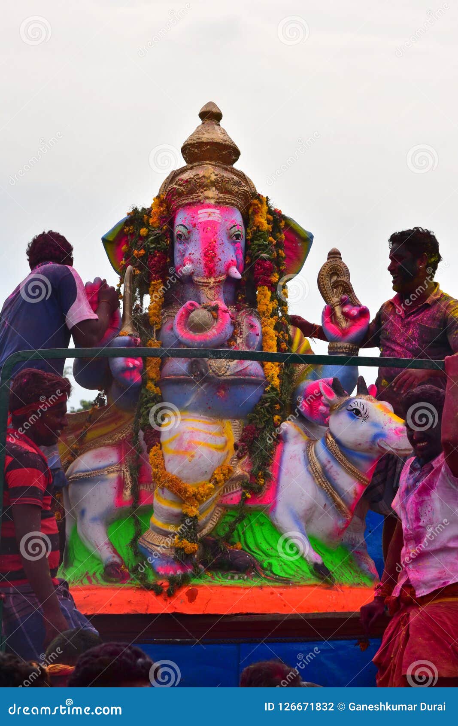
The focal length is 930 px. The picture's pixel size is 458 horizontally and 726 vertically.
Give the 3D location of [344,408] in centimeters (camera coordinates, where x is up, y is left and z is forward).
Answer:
(-28, -71, 574)

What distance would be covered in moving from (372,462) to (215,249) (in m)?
1.97

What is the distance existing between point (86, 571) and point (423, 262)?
2809mm

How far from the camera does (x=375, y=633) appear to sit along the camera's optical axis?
520cm

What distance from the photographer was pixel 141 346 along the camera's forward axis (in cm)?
658

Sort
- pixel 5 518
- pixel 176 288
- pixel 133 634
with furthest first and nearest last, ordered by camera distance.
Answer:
pixel 176 288 > pixel 133 634 > pixel 5 518

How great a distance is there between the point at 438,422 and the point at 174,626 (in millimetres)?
2167

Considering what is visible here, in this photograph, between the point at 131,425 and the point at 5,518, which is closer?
the point at 5,518

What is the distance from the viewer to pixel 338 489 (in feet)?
19.1

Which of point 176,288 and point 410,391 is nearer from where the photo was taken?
point 410,391

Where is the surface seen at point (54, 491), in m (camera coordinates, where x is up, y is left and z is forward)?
(-0.68, 0.93, 4.95)

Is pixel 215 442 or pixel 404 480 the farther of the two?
pixel 215 442

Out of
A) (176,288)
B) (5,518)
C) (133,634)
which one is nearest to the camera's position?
(5,518)

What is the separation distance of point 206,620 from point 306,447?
1324mm

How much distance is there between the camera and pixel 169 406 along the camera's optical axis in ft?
20.2

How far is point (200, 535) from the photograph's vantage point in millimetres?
5766

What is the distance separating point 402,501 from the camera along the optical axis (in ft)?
13.7

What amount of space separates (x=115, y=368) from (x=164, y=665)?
6.32 ft

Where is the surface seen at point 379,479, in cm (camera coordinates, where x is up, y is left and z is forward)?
(-72, -93, 576)

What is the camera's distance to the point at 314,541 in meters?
5.77

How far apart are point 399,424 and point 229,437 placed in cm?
117

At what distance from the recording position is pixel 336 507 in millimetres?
5789

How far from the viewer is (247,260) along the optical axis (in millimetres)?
6941
